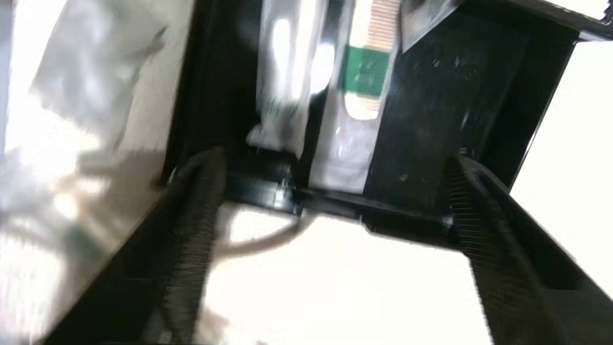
Question: Depth of the spot at 27,103 from the viewer?
Answer: Roughly 23.5 centimetres

Question: Report the depth value at the spot at 420,265.
Answer: Roughly 30.0 centimetres

Question: How far is the spot at 361,245 from where the picture was taken?
Answer: Roughly 28.9 centimetres

